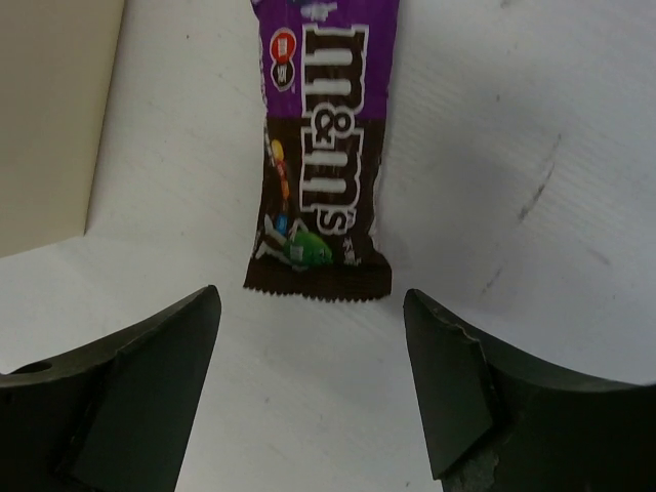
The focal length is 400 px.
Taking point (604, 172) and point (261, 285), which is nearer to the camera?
point (604, 172)

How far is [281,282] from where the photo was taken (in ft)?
0.552

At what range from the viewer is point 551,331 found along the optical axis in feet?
0.516

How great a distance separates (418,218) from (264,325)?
0.092 metres

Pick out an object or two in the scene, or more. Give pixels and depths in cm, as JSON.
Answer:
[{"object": "purple candy packet", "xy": [326, 155], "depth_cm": 14.2}]

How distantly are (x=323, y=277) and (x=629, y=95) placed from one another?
0.403 ft

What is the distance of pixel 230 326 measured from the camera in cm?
20.5

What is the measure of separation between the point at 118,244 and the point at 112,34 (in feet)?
0.334

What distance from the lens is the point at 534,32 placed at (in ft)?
0.440

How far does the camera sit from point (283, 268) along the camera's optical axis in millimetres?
168

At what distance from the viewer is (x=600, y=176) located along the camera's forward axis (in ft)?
0.457

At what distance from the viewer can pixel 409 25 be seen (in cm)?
14.5

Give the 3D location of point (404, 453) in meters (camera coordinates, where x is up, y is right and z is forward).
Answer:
(-0.097, 0.037, 0.193)

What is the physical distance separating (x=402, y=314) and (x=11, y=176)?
0.561 feet

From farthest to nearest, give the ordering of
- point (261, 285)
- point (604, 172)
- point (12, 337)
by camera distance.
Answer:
point (12, 337)
point (261, 285)
point (604, 172)

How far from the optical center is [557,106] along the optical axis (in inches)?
5.42

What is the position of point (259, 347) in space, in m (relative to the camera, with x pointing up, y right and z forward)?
(-0.048, -0.035, 0.203)
